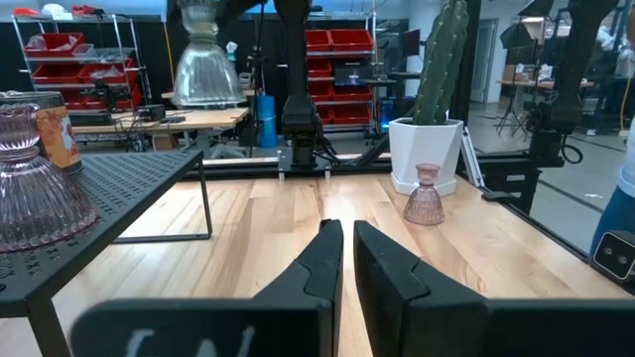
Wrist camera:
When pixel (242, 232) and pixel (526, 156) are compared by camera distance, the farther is pixel (526, 156).
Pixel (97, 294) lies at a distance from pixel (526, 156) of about 93.2 centimeters.
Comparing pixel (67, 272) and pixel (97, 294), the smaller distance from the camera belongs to pixel (67, 272).
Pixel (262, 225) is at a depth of 53.4 centimeters.
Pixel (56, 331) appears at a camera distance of 18.5 centimeters.
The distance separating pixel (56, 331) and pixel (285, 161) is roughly 63.2 centimeters.
